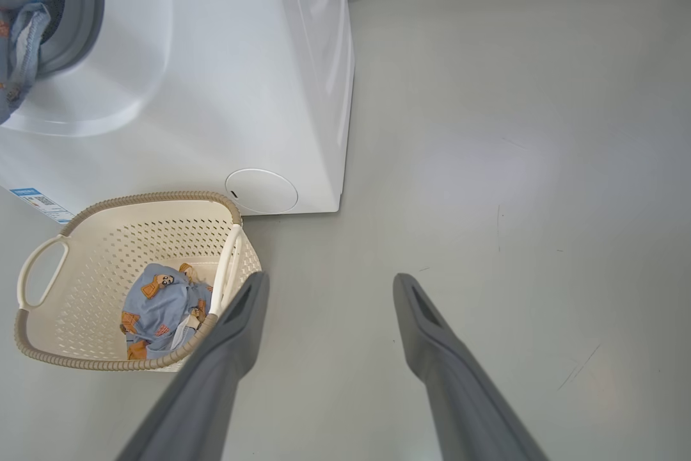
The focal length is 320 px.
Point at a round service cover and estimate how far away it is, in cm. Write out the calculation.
Position in the image: (260, 191)
Endpoints: (228, 191), (297, 191)
Size in pixels = 297 - 228 = 69 px
True size ≈ 10.4 cm
Depth = focal length · true size / size in pixels = 320 · 10.4 / 69 = 48.2 cm
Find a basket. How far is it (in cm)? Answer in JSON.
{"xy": [91, 255], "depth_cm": 46.2}
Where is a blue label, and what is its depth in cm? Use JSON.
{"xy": [36, 200], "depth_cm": 55.2}
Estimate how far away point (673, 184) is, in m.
0.416
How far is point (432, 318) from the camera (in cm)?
8.7
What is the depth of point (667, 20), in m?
0.586
